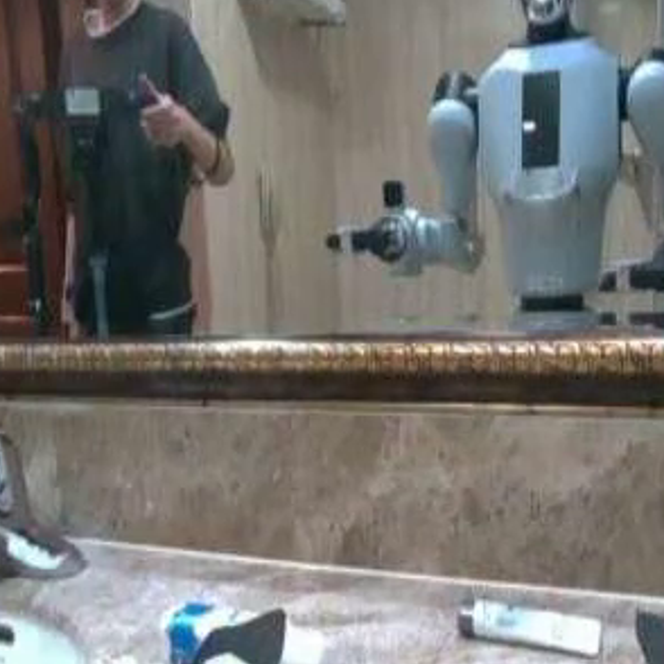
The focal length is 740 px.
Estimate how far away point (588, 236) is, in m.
1.372
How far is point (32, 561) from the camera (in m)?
0.774
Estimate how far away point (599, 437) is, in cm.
64.1
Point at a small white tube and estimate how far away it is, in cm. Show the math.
Pixel: (495, 622)
Opposite edges: (458, 615), (601, 639)
Apparent span = sqrt((601 - 458)**2 + (639 - 615)**2) = 145 px
Actual span ~ 11.5 cm
Distance = focal length * actual span / apparent span = 740 * 11.5 / 145 = 58.7 cm
